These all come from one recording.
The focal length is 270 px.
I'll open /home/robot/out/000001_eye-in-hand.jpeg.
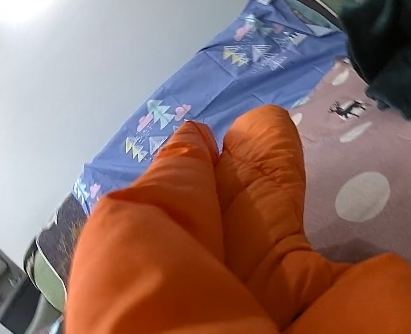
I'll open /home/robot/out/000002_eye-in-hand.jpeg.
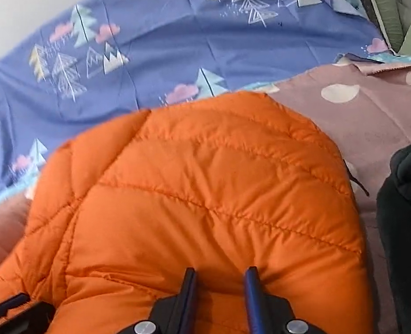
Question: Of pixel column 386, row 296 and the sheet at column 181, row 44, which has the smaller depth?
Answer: pixel column 386, row 296

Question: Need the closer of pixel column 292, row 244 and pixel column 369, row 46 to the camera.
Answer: pixel column 292, row 244

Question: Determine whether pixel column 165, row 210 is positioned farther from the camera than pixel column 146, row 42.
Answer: No

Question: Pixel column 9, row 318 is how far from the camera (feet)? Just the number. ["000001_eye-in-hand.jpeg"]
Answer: 6.8

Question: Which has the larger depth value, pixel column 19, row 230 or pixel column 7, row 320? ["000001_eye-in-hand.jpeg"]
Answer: pixel column 7, row 320

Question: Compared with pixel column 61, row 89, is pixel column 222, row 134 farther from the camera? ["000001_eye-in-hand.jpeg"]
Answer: No

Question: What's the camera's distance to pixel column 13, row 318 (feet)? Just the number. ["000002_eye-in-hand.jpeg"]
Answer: 0.3

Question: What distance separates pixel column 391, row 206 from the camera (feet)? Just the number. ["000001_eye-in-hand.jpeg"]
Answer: 0.7

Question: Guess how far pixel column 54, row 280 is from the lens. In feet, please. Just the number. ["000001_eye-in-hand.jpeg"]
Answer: 4.3

